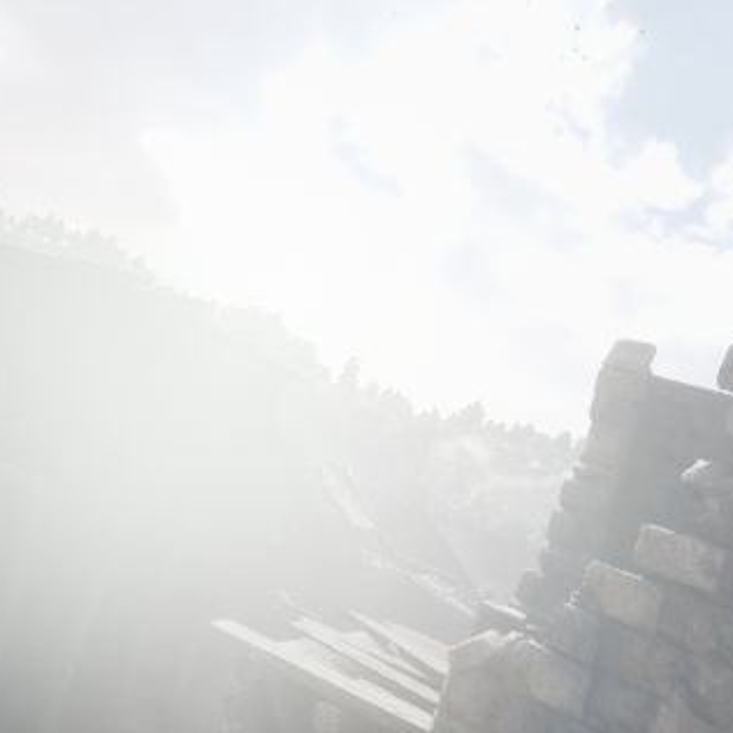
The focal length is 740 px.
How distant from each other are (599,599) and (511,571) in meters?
70.4

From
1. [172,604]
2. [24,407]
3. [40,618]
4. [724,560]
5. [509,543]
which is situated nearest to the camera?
[724,560]

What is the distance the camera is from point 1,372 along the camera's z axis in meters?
18.1

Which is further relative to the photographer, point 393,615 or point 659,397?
point 393,615

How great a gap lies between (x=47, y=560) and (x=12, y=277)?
24.8ft

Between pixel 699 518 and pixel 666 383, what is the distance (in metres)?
6.06

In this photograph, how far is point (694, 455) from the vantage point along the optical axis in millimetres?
11723

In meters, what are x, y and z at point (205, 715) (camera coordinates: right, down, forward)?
(-5.09, 10.57, 23.54)

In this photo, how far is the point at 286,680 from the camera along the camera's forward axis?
8423 mm

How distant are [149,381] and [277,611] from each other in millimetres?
7213

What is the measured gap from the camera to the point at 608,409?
424 inches

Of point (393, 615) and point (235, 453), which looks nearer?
point (235, 453)

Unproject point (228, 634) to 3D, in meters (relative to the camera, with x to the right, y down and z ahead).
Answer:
(-1.50, 2.77, 7.99)

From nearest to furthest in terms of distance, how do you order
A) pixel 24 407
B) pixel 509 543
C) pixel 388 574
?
pixel 24 407 < pixel 388 574 < pixel 509 543

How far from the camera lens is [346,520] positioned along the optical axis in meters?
30.9

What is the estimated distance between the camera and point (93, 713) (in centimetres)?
2012

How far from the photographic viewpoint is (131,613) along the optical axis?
22.3 meters

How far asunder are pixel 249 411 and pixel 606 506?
16.6 m

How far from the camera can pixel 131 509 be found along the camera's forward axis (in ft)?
59.3

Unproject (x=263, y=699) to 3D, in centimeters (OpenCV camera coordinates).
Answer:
(-109, 329, 774)

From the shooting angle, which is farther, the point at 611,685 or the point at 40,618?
the point at 40,618

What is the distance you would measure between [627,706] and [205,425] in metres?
18.5

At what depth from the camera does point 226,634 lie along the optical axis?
800cm
